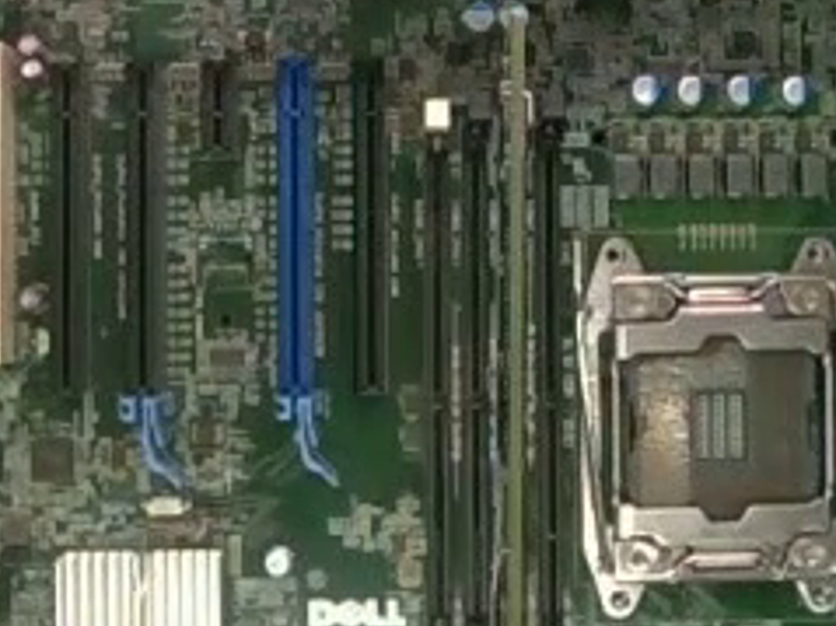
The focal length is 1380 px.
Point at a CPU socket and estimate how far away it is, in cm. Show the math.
Location: (722, 459)
Edge pixels: (721, 279), (726, 580)
Apparent size = sqrt((726 - 721)**2 + (580 - 279)**2) = 301 px
True size ~ 8.2 cm
Depth = focal length * true size / apparent size = 1380 * 8.2 / 301 = 37.6 cm
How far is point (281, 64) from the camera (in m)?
0.38
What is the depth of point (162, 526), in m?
0.38
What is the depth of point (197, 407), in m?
0.38
